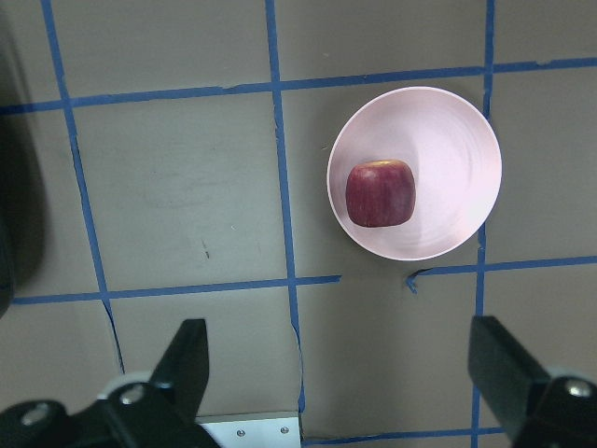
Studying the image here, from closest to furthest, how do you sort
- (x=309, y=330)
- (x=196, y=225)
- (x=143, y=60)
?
(x=143, y=60) → (x=196, y=225) → (x=309, y=330)

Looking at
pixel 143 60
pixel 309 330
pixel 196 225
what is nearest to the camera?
pixel 143 60

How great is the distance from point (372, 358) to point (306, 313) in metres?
0.110

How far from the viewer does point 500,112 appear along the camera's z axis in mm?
499

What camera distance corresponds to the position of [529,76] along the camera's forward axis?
0.490 m

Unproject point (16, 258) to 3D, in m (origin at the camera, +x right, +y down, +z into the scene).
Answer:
(-0.358, 0.044, 0.537)

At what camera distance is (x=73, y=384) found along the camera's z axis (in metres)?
0.584

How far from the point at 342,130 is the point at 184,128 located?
0.596 feet

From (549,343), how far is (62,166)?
650mm

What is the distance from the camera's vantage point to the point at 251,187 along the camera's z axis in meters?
0.518

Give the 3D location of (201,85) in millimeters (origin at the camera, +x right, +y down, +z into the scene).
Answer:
(-118, -154, 489)

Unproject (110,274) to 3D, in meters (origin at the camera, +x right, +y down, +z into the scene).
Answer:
(-0.244, 0.066, 0.545)

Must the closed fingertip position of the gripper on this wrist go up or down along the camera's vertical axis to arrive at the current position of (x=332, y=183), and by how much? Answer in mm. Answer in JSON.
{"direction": "up", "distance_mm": 83}

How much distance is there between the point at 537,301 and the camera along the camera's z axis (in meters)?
0.560

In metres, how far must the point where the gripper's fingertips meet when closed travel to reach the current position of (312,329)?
0.420

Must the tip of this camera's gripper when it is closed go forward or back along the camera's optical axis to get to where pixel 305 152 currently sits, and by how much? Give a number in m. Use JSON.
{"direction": "forward", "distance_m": 0.350}

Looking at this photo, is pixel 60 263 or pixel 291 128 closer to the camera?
pixel 291 128

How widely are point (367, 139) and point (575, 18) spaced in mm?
259

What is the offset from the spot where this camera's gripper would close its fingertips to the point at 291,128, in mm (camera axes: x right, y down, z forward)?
(-28, -147, 343)

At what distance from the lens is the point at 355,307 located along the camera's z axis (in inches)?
22.01

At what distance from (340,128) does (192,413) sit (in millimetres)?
417

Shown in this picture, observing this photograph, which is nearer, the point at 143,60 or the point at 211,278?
the point at 143,60

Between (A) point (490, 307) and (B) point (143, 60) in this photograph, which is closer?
(B) point (143, 60)

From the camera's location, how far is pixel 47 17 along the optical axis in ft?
1.537

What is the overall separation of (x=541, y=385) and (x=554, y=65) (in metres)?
0.490

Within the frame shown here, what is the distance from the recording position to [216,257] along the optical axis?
540 mm

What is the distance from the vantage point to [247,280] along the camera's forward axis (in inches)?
21.59
